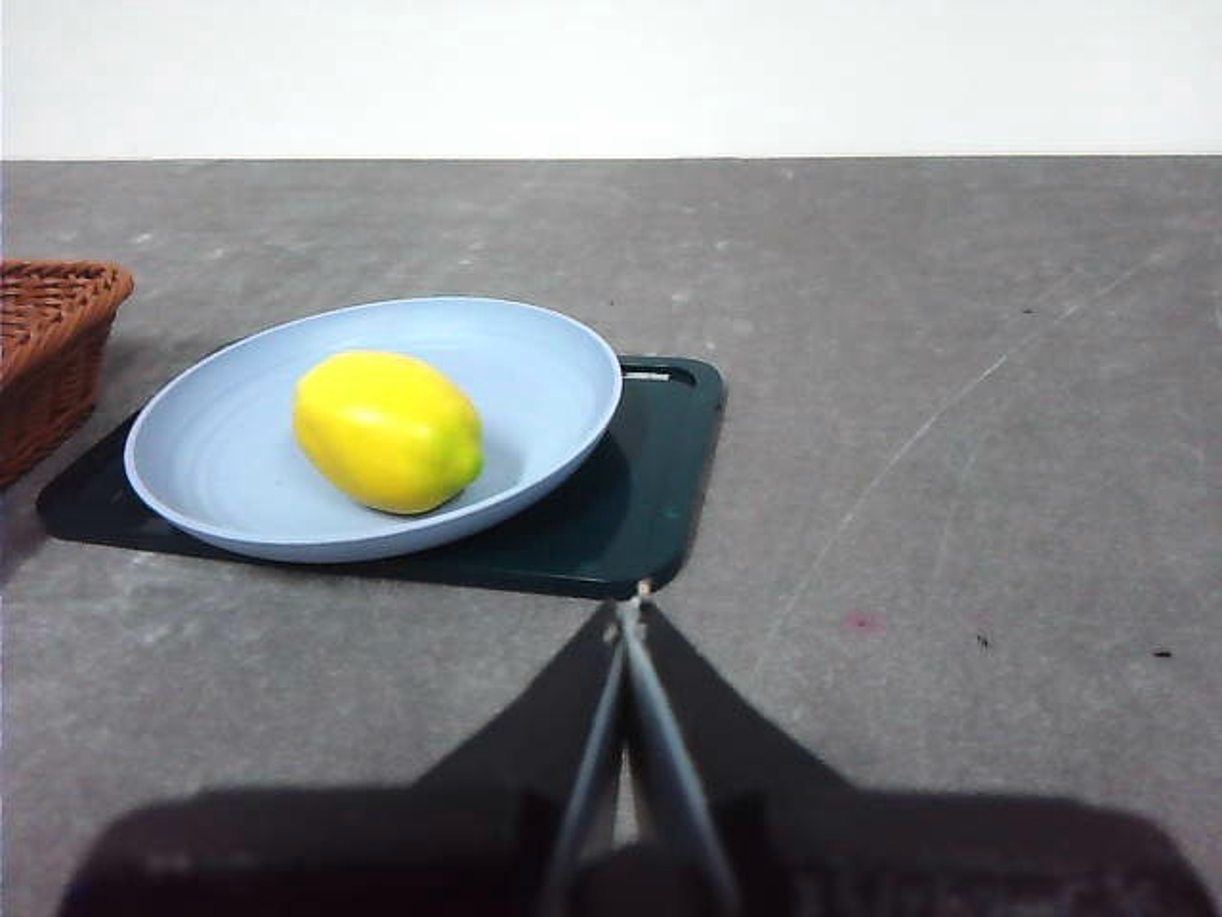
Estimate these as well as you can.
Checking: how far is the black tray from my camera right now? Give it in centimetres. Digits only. 34.0
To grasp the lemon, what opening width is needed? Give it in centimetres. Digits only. 7.2
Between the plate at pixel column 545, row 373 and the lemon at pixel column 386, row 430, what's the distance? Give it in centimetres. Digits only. 11.1
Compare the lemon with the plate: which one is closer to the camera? lemon
